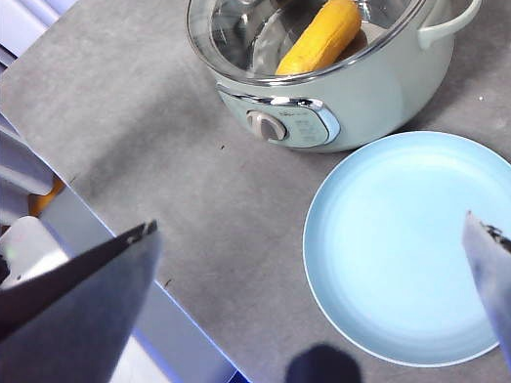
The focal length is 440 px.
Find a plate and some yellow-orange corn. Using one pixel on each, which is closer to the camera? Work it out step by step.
Plate: at (426, 246), depth ≈ 38.1 cm
Yellow-orange corn: at (320, 36), depth ≈ 43.3 cm
Depths: 38.1 < 43.3
Answer: plate
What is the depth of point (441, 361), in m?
0.324
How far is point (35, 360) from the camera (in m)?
0.079
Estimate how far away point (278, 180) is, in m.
0.468
